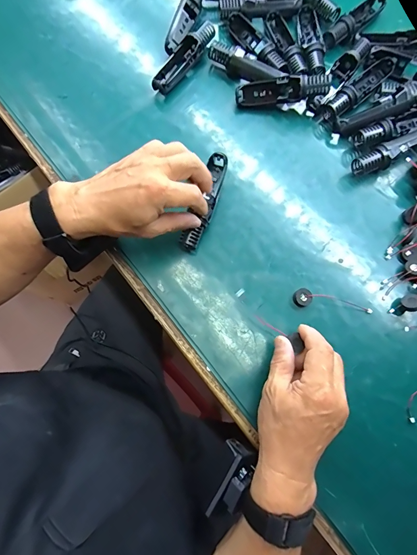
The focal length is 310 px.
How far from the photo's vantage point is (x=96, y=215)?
31.2 centimetres

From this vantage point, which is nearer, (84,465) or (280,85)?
(84,465)

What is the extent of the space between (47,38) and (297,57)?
0.381m

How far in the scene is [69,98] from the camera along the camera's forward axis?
467 mm

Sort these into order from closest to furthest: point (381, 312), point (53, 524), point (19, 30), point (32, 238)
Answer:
point (53, 524)
point (32, 238)
point (381, 312)
point (19, 30)

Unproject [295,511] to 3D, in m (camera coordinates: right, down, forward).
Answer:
(0.076, 0.205, 0.266)

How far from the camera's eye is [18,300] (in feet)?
3.430

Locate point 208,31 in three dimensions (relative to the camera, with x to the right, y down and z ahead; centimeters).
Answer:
(0.0, -35.4, 46.9)

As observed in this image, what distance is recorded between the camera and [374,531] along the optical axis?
314 millimetres

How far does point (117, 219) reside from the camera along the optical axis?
31.5 cm

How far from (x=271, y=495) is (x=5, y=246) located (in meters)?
0.340

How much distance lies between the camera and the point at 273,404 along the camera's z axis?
0.290 m

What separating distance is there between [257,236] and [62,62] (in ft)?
1.299

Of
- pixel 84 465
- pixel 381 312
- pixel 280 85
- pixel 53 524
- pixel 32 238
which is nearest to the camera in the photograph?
pixel 53 524

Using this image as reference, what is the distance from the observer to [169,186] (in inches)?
12.42

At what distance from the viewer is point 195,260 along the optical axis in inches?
15.48

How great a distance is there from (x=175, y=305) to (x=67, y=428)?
169 millimetres

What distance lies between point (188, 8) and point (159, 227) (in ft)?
1.193

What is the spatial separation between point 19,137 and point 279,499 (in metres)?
0.531

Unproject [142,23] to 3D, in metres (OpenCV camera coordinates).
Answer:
(-0.102, -0.389, 0.499)

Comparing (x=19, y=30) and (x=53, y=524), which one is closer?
(x=53, y=524)

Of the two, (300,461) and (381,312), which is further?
(381,312)

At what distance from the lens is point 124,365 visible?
539mm
